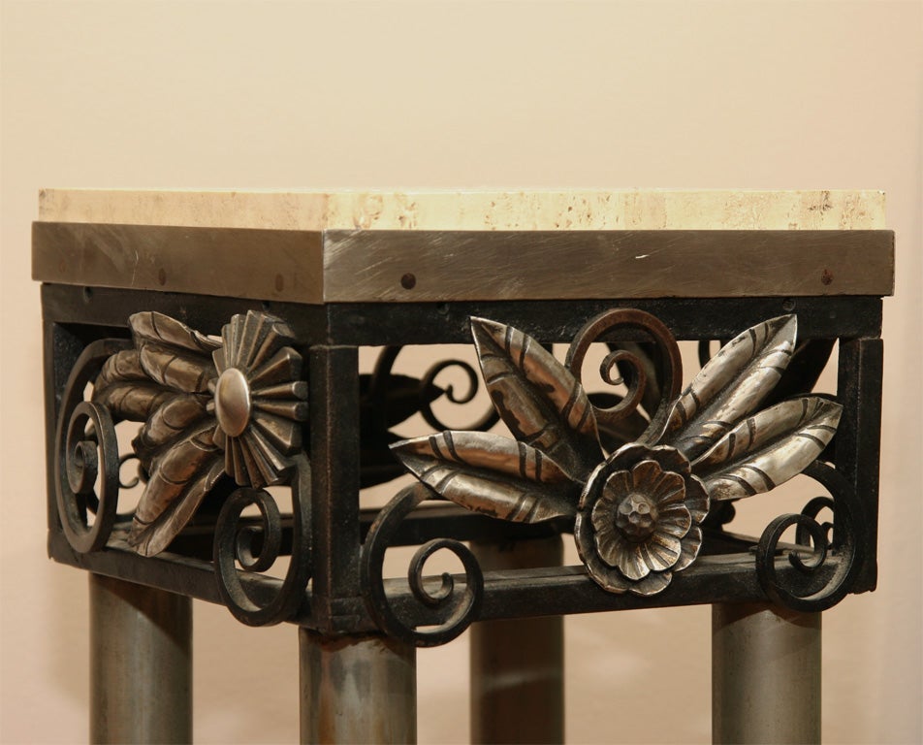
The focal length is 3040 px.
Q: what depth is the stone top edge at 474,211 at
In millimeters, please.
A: About 1376 millimeters.
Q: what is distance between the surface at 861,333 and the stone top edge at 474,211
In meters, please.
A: About 0.219 meters.
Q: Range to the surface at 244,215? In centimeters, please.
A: About 141.3 centimeters.
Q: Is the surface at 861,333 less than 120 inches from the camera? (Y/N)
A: Y.
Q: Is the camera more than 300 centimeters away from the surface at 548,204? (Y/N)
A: N.
